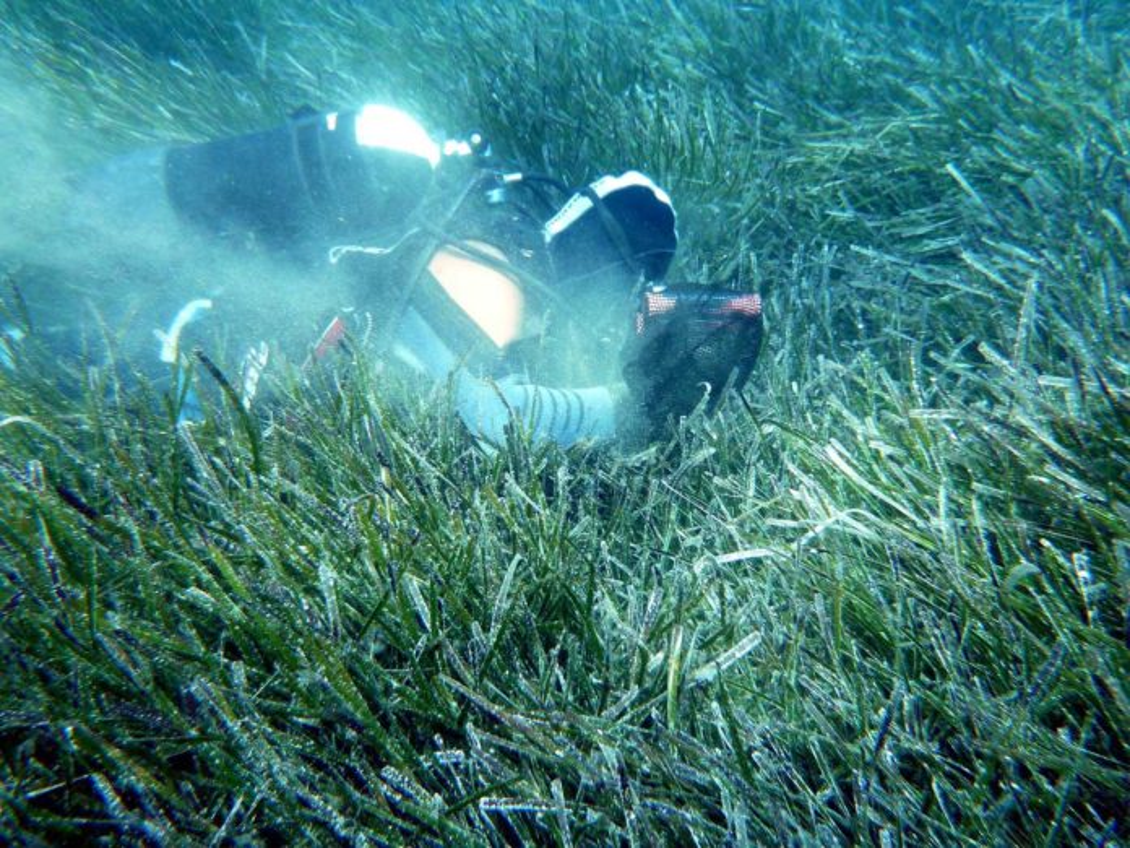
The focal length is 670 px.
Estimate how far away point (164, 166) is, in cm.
123.7
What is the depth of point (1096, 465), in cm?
75.1
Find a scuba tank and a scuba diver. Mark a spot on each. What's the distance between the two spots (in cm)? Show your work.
Scuba tank: at (307, 179), depth ≈ 120.8 cm
Scuba diver: at (453, 265), depth ≈ 127.4 cm
Offset in the image plane ≈ 28.7 cm
Depth offset = 127.4 − 120.8 = 6.6 cm
Distance = √(offset in the image plane² + depth offset²) = √(28.7² + 6.6²) = 29.4 cm
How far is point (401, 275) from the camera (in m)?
1.228
